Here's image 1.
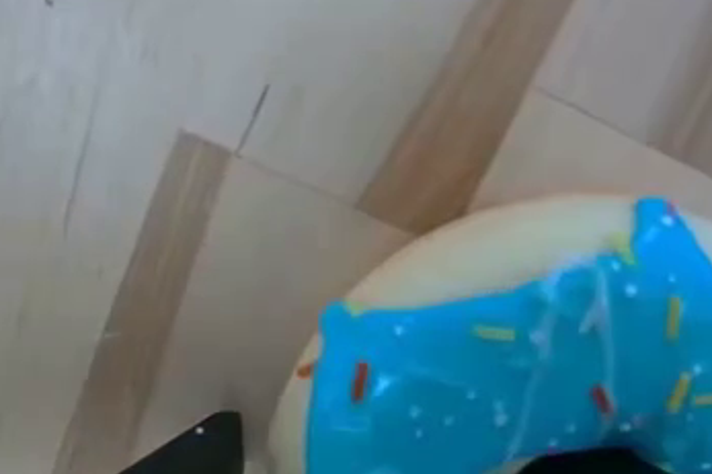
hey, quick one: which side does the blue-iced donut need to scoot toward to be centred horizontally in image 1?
left
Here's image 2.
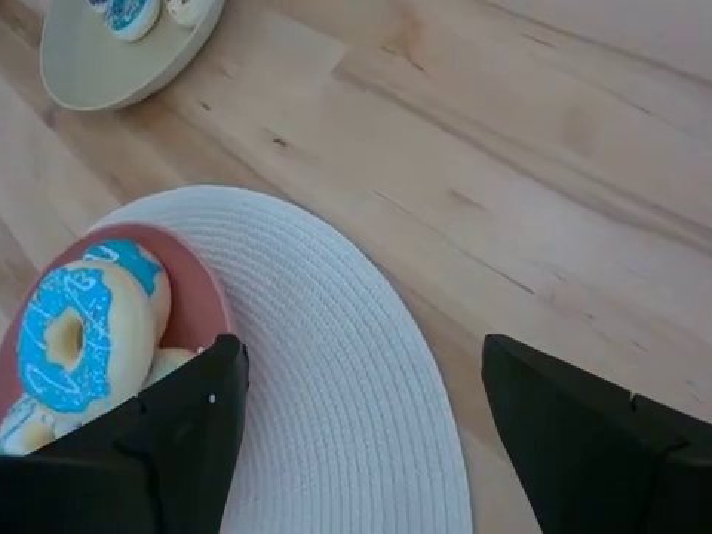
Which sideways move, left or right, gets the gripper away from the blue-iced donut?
right
